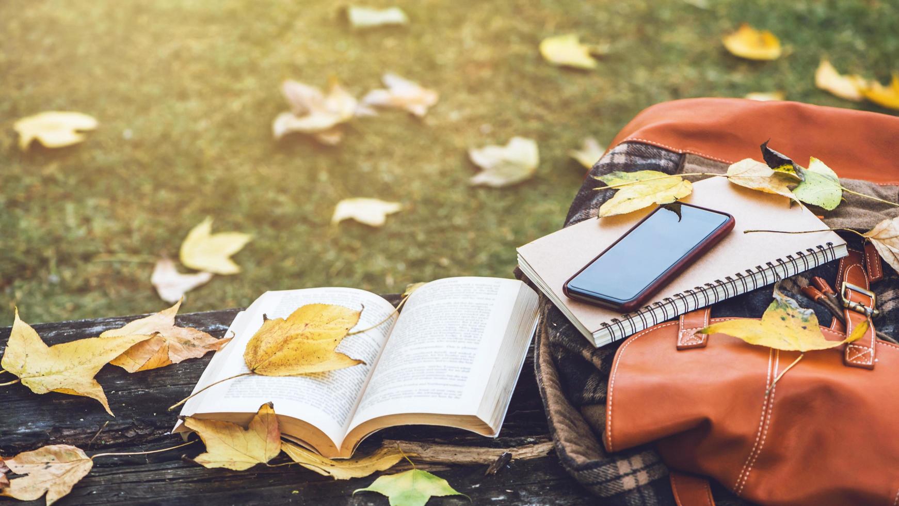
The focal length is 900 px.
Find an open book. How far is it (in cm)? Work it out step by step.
Position in the image: (396, 372)
Endpoints: (185, 405), (530, 337)
Size in the image = sqrt((530 - 185)**2 + (405 - 337)**2) = 352 px
Actual size ~ 23.2 cm
Distance from the camera = focal length * actual size / size in the image = 900 * 23.2 / 352 = 59.3 cm
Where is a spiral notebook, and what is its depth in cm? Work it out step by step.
Position in the image: (696, 280)
Endpoints: (536, 285), (839, 236)
Size in the image = sqrt((839 - 536)**2 + (285 - 236)**2) = 307 px
Actual size ~ 19.7 cm
Distance from the camera = focal length * actual size / size in the image = 900 * 19.7 / 307 = 57.8 cm
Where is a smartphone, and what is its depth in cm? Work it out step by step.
Position in the image: (649, 256)
Endpoints: (577, 299), (726, 213)
Size in the image = sqrt((726 - 577)**2 + (299 - 213)**2) = 172 px
Actual size ~ 11.1 cm
Distance from the camera = focal length * actual size / size in the image = 900 * 11.1 / 172 = 58.1 cm
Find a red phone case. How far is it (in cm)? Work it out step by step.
Position in the image: (664, 275)
Endpoints: (580, 300), (735, 221)
Size in the image = sqrt((735 - 580)**2 + (300 - 221)**2) = 174 px
Actual size ~ 11.0 cm
Distance from the camera = focal length * actual size / size in the image = 900 * 11.0 / 174 = 56.9 cm
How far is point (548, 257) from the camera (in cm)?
59.6
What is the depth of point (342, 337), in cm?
60.0
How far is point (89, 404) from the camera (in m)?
0.637
